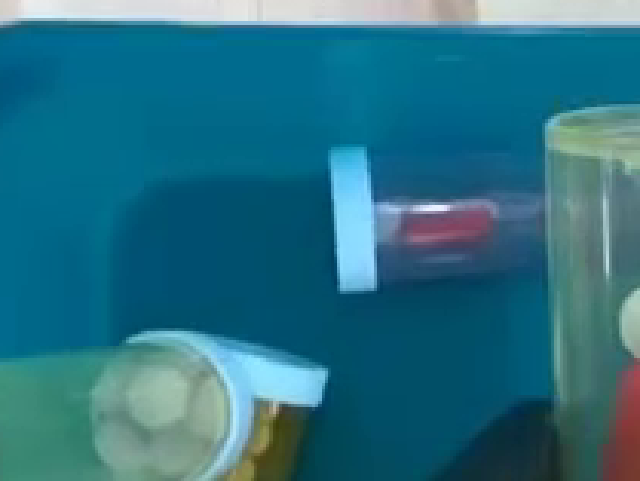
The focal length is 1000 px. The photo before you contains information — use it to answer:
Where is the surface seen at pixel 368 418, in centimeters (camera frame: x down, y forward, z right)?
(3.5, 19.7, 1.0)

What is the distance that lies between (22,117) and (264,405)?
0.199ft

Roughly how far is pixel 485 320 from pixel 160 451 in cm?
6.9

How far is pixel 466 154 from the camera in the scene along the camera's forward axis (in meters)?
0.183

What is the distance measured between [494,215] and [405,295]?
2.7 cm

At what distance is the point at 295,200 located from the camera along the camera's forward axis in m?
0.201

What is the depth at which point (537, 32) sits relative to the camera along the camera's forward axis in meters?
0.136

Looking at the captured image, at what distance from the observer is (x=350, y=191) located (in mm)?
178

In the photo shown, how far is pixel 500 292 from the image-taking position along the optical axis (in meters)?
0.197

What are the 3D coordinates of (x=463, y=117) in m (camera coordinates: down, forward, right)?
(-0.021, 0.168, 0.024)

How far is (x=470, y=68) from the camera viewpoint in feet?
0.484

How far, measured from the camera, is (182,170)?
0.662 feet

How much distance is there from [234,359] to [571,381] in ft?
0.291

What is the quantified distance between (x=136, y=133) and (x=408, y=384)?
6.9 cm

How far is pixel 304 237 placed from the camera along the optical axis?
0.659 feet

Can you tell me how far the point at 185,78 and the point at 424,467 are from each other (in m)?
0.088

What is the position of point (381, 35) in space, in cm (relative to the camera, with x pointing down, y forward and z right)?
(-2.8, 13.7, 0.9)

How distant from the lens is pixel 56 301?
184 mm
